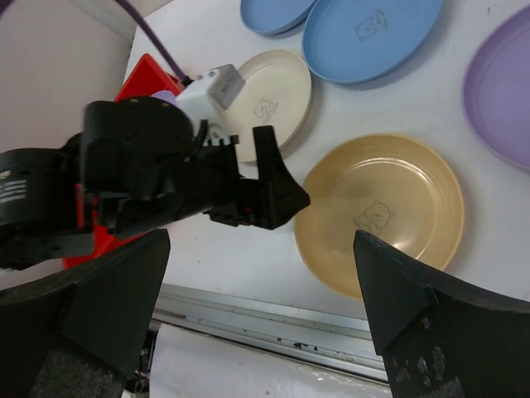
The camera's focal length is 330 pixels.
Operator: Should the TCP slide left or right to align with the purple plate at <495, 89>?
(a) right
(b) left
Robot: a
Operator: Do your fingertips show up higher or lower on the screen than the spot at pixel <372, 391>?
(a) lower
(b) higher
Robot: b
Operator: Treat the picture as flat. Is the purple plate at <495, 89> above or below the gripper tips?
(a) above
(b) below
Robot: a
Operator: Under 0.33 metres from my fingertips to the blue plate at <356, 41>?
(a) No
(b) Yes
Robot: a
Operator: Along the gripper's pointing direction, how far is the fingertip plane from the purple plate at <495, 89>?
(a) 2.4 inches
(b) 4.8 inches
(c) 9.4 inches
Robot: c
